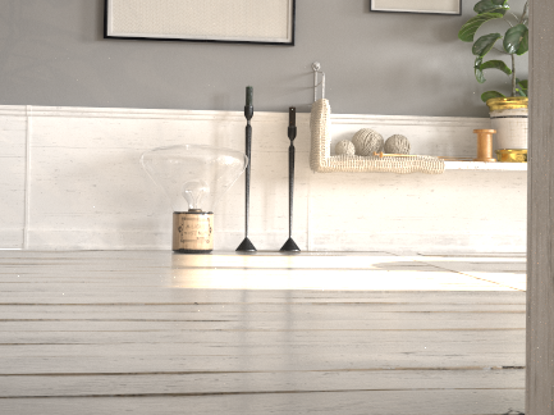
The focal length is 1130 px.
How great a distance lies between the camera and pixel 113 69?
4861 mm

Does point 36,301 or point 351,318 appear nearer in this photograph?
point 351,318

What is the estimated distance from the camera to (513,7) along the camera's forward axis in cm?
500

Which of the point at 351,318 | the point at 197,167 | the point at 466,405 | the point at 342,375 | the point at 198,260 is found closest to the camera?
the point at 466,405

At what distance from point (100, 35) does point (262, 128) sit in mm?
791

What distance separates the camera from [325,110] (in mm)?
4620

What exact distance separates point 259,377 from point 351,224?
11.5 feet

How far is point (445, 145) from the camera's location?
4979mm

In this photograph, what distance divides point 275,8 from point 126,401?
12.3 ft

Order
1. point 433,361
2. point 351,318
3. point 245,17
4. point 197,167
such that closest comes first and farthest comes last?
1. point 433,361
2. point 351,318
3. point 197,167
4. point 245,17

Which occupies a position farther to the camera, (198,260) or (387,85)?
(387,85)

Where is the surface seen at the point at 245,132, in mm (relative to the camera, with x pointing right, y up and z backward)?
(-135, 324, -4905)

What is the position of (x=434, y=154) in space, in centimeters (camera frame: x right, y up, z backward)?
(70, 24, -497)

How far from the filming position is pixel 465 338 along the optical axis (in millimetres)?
1884

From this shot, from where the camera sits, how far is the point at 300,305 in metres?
2.44

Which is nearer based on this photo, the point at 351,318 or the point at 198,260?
the point at 351,318

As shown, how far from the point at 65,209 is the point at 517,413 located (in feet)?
12.5

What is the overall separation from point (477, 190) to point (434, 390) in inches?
146

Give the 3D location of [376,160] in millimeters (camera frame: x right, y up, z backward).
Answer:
(411, 192, -4630)

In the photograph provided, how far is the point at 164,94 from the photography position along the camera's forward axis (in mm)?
4879

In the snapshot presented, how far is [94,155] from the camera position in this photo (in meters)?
4.86

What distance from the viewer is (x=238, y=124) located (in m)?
4.90

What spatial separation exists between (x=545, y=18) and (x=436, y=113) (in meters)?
4.15
